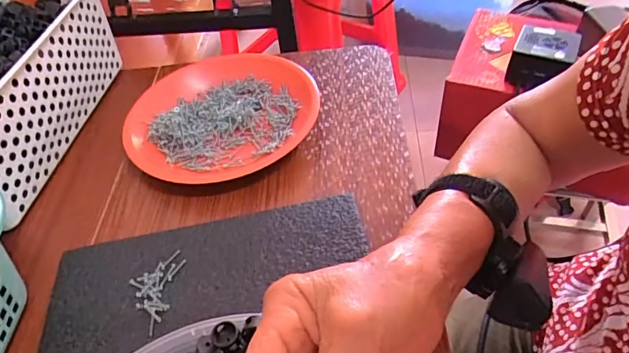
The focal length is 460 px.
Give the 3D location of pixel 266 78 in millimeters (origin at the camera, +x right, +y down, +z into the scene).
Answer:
(-52, -107, 506)

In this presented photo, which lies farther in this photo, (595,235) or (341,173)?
(595,235)

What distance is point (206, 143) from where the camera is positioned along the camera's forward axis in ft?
1.506

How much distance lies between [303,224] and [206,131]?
15.7 cm

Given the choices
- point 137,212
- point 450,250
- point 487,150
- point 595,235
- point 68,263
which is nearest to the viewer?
point 450,250

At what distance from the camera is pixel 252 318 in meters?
0.279

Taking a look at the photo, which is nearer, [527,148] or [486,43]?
[527,148]

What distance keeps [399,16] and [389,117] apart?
892 mm

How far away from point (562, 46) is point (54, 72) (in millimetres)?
571

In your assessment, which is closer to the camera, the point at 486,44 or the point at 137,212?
the point at 137,212

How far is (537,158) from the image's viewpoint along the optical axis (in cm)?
33.6

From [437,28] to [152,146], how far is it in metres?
1.073

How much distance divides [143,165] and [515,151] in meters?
0.316

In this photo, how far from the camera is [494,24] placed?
27.31 inches

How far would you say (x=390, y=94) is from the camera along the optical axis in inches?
19.16

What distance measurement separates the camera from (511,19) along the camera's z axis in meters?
0.685

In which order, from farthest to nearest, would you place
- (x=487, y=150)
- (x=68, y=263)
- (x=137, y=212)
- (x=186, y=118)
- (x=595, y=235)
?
1. (x=595, y=235)
2. (x=186, y=118)
3. (x=137, y=212)
4. (x=68, y=263)
5. (x=487, y=150)

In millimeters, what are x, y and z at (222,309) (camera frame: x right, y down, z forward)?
(-68, 98, 340)

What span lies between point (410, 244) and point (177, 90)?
0.358 metres

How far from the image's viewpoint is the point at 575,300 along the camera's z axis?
38.6 centimetres

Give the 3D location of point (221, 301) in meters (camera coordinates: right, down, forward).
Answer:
(-0.069, 0.093, 0.343)

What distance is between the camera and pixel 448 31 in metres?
1.348

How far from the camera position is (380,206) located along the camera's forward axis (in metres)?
0.392
